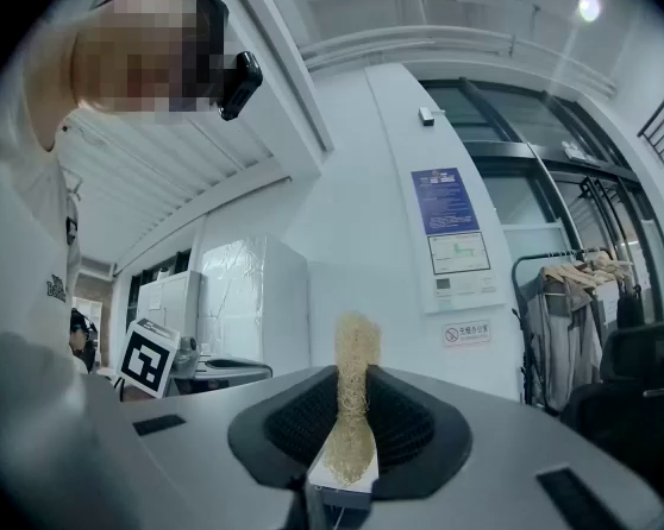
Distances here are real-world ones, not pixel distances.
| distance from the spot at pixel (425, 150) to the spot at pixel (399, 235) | 68.9 cm. |
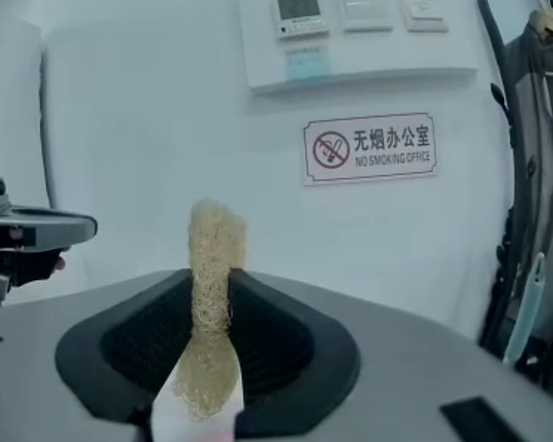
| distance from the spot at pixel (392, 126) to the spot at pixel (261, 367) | 41.5 cm. |
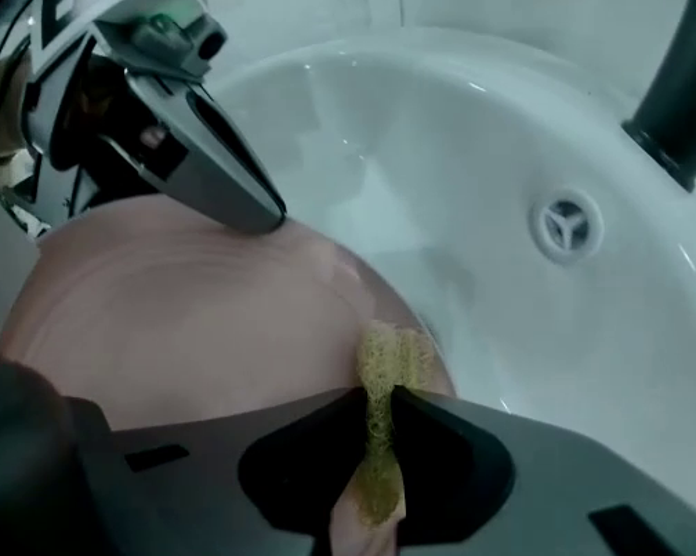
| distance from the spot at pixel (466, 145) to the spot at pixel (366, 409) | 15.1 cm. |
